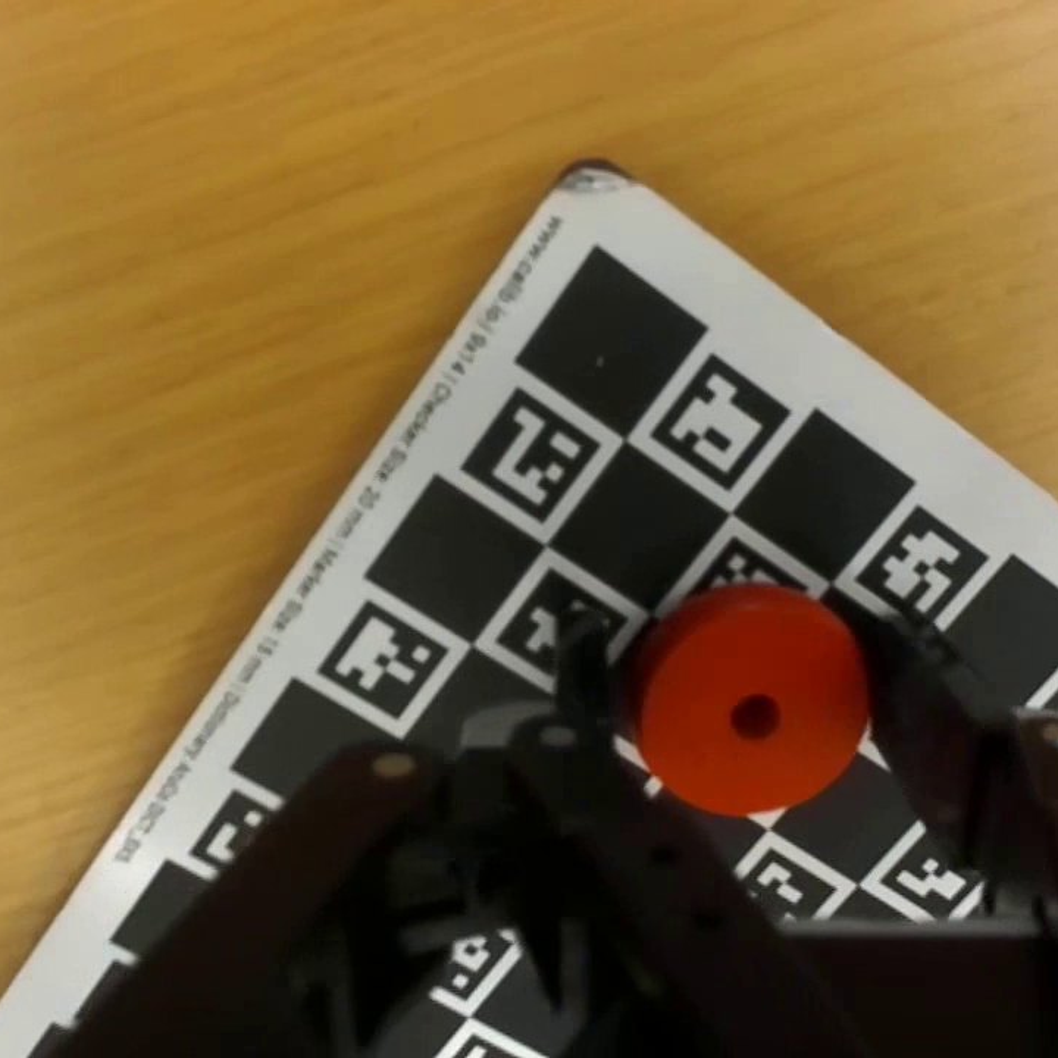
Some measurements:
Query: Is the round orange-red disc too wide for gripper fingers that max out at 2 cm?
Result: yes
Query: Is the round orange-red disc down or up from the black-and-white checkered board located at x=650, y=487, going by the image?
Result: down
Query: which way must the round orange-red disc travel sideways to end up centred in the photo?
Result: left
